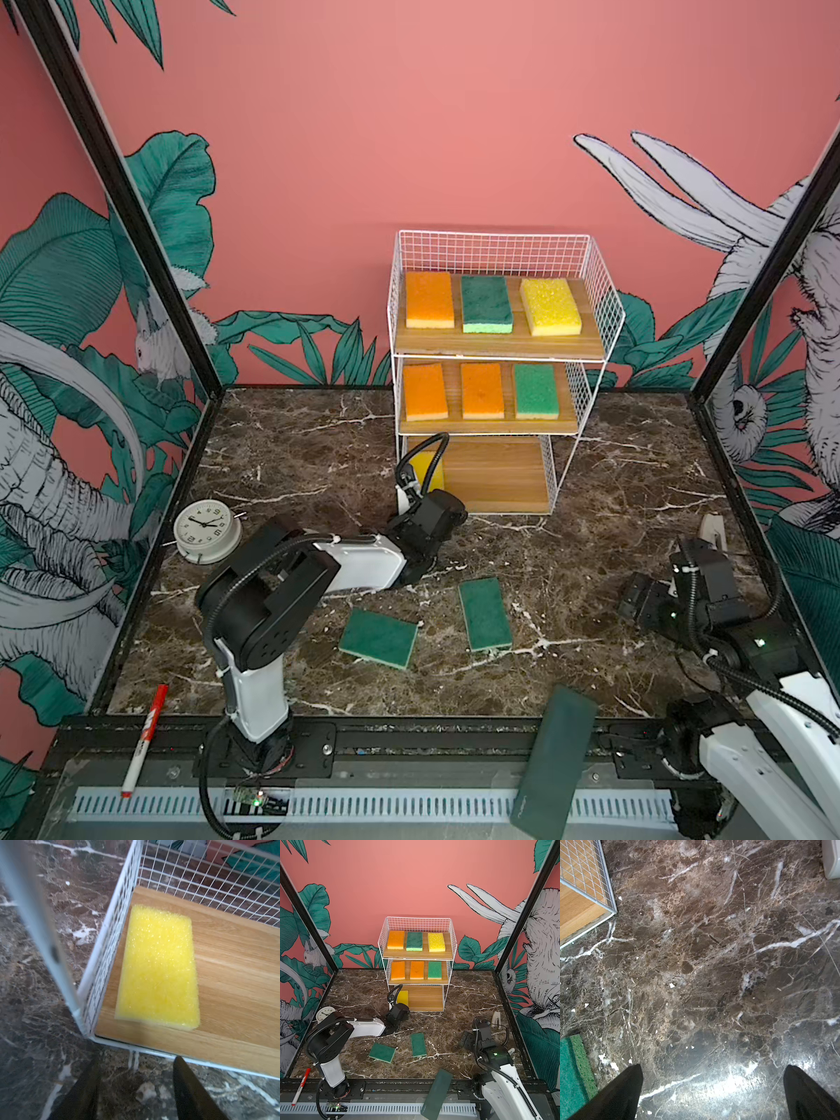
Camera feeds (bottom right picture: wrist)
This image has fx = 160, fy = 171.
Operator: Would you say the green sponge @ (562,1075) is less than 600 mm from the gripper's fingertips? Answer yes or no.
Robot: yes
